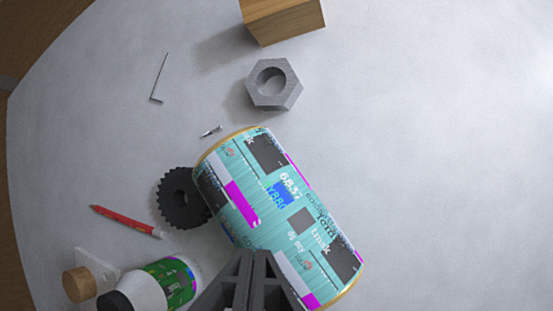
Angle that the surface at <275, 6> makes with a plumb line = 89 deg
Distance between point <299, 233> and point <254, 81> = 0.121 m
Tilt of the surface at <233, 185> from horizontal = 3 deg
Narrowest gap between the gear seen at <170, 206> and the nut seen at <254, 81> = 0.074 m
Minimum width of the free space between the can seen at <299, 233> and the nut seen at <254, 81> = 0.020 m
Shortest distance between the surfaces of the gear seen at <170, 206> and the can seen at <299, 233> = 0.009 m
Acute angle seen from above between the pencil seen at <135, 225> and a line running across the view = 9 deg
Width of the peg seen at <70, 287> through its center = 0.044 m
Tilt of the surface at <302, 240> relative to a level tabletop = 30 deg
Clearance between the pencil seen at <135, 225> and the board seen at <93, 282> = 0.061 m
